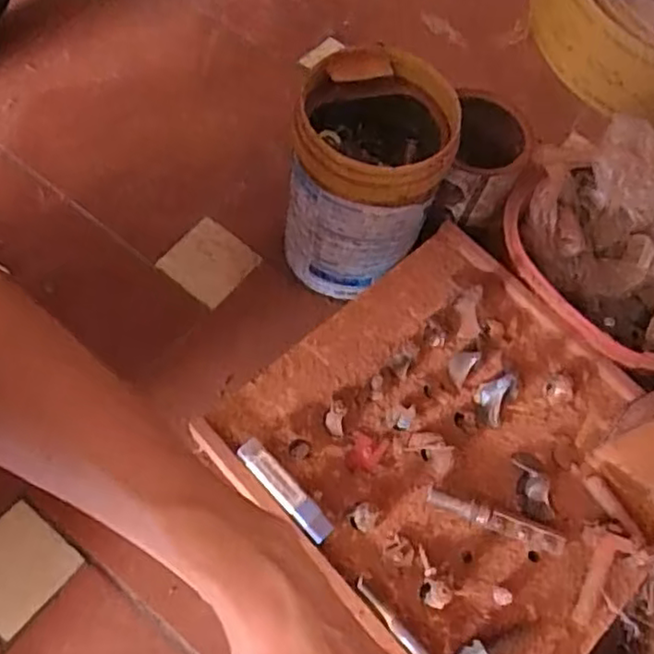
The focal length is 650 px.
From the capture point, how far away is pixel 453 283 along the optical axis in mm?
583

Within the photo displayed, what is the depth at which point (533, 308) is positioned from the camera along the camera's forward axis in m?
0.580

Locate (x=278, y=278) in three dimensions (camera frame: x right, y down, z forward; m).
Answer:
(-0.047, -0.047, 0.632)

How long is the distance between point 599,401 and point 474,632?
22.1cm

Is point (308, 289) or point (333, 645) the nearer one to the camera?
point (333, 645)

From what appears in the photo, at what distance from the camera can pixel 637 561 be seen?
476mm

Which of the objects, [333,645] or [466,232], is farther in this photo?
[466,232]

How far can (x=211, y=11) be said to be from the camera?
0.777 meters

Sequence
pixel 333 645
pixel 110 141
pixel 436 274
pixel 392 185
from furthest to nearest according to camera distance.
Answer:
pixel 110 141 → pixel 436 274 → pixel 392 185 → pixel 333 645

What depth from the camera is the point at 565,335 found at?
57.2cm

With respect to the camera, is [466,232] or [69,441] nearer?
[69,441]

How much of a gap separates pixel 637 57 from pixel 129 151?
1.881 ft

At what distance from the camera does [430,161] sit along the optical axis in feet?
1.531

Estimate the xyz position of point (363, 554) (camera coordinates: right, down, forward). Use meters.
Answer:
(0.027, 0.166, 0.472)

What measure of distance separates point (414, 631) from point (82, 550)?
259 mm

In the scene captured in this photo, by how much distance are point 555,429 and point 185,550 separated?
1.165 feet

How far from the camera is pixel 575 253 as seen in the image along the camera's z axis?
628 mm

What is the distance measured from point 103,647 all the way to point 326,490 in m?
0.199

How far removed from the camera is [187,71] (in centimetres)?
73.5

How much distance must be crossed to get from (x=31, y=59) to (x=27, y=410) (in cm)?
57.2

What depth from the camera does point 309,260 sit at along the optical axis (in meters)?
0.586

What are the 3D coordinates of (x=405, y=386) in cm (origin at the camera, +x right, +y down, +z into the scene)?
(6.6, 5.0, 54.2)

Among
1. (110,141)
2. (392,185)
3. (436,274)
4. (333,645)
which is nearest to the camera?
(333,645)
